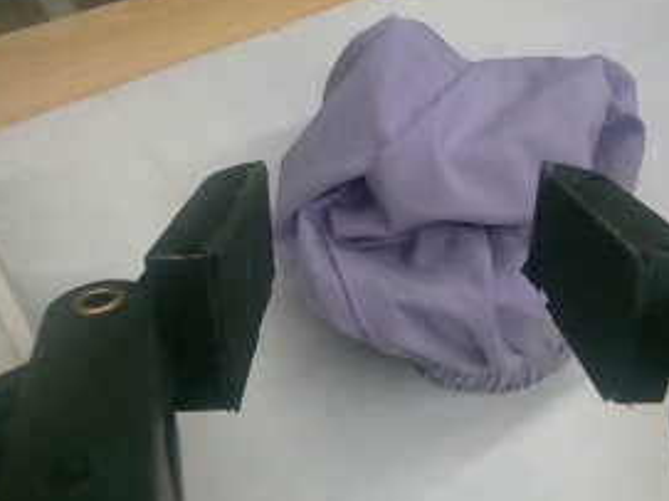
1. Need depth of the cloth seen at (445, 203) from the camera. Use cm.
19.3 centimeters
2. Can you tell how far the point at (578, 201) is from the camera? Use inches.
3.6 inches
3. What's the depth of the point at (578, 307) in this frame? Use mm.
91 millimeters
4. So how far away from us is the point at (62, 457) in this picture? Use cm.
5.5 centimeters
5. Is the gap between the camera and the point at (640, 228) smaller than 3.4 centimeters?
no
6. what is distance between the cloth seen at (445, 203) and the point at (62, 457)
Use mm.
158 millimeters
